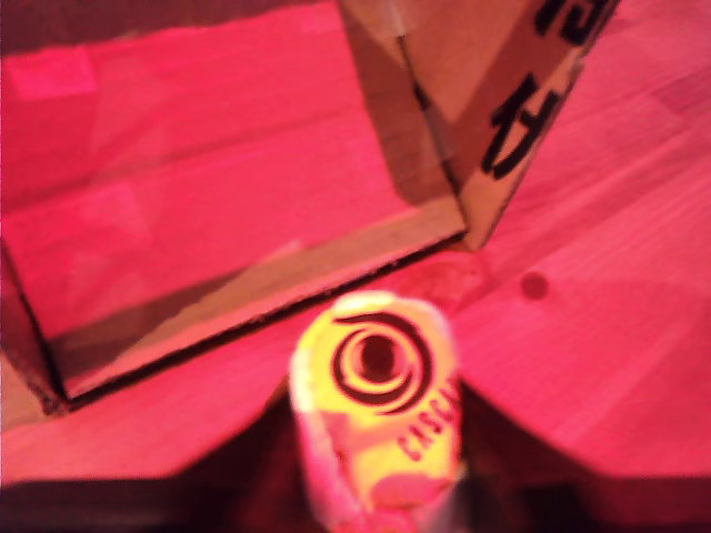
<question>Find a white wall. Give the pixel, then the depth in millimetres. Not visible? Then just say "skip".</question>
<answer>skip</answer>
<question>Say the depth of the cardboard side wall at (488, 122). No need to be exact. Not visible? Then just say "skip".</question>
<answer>151 mm</answer>
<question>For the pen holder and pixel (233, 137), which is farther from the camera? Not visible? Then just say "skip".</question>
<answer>skip</answer>
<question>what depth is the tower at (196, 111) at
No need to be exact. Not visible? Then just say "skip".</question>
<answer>skip</answer>
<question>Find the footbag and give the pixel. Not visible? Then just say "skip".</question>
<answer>(377, 412)</answer>
